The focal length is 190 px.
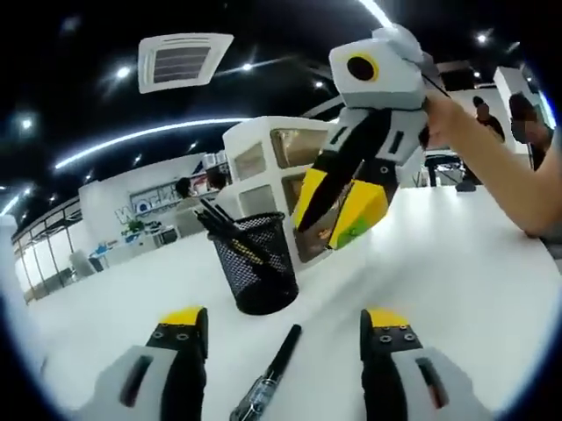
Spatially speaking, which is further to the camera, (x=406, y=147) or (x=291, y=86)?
(x=291, y=86)

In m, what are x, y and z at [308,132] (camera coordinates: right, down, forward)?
(0.038, -0.143, 0.273)

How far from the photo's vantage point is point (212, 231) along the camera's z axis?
188 mm

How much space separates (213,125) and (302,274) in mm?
4475

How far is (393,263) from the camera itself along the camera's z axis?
8.40 inches

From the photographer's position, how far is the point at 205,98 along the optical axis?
242.2 cm

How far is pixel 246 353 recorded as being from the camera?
0.132 metres

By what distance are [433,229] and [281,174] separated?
0.952ft

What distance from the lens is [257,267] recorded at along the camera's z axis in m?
0.182

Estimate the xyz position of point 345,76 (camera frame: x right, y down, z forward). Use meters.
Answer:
(0.051, -0.124, 0.116)

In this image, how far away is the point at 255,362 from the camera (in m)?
0.119

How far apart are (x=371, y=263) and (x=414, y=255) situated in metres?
0.066

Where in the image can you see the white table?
(474, 289)

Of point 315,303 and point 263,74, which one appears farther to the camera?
point 263,74

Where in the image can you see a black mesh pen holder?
(255, 265)

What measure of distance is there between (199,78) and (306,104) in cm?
291.1

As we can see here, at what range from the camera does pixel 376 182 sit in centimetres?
10.5

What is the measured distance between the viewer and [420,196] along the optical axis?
1.767 feet

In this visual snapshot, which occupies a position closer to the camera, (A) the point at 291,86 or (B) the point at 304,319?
(B) the point at 304,319
